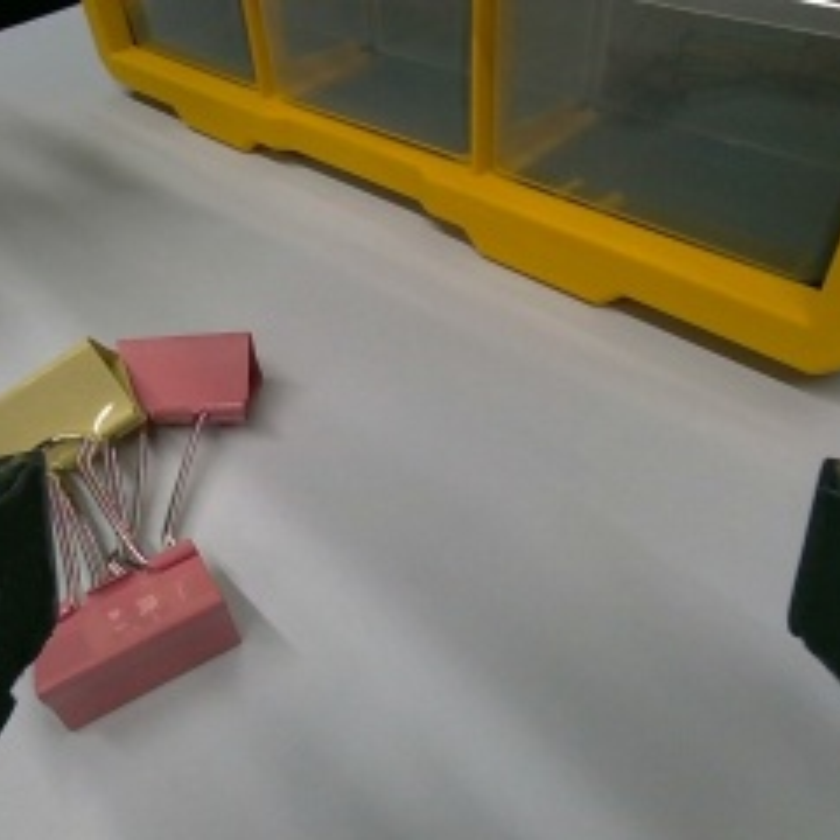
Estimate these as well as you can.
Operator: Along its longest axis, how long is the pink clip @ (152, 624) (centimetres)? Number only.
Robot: 4.1
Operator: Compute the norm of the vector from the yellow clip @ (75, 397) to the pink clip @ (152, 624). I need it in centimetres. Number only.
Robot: 7.6
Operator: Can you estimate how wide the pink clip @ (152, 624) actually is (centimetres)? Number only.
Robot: 2.5
